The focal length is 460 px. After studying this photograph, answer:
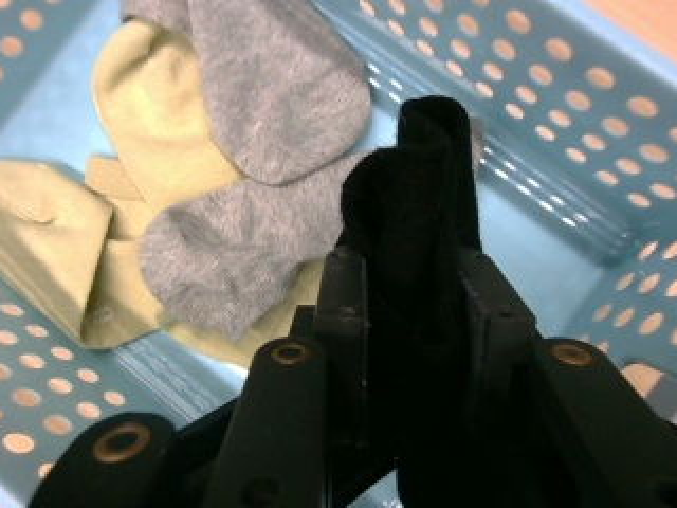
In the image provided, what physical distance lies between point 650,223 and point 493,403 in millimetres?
145

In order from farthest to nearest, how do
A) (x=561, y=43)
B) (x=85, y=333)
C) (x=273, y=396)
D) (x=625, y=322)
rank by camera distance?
(x=85, y=333) > (x=625, y=322) > (x=561, y=43) > (x=273, y=396)

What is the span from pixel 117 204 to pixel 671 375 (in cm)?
22.0

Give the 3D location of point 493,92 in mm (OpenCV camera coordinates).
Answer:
(60, -63, 175)

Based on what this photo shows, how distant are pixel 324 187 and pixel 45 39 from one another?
15.1cm

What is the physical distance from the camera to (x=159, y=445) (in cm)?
5.8

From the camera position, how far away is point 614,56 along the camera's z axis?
12.0 cm

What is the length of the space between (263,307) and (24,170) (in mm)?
134

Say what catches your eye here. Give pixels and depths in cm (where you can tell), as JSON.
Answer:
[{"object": "black sock", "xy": [419, 244]}, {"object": "blue perforated basket", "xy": [656, 200], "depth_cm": 16.1}]

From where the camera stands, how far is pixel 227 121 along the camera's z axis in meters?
0.199

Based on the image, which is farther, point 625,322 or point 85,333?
point 85,333

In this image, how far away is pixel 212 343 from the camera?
205 millimetres

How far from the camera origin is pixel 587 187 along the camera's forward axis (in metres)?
0.185

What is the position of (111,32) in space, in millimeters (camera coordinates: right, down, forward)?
(-109, -107, 227)

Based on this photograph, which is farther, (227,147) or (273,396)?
(227,147)

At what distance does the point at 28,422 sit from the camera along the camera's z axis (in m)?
0.160

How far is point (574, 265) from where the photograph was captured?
0.193 metres

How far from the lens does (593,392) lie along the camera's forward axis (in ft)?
0.192
